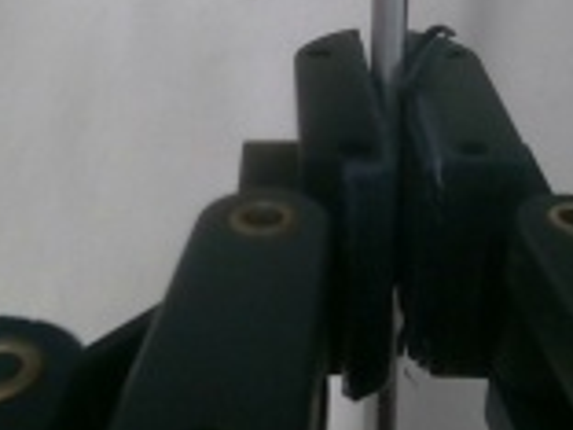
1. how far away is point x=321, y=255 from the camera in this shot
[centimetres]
Roughly 7.5 cm.
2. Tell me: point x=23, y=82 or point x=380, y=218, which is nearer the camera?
Point x=380, y=218.
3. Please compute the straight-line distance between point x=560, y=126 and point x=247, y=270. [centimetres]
Roughly 10.6 cm.
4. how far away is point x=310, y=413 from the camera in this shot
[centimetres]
Roughly 5.9 cm.
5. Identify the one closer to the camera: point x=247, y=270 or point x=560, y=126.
Point x=247, y=270.
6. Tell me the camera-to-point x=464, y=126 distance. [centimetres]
Roughly 8.9 cm.
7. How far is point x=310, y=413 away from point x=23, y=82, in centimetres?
Roughly 12.2 cm.
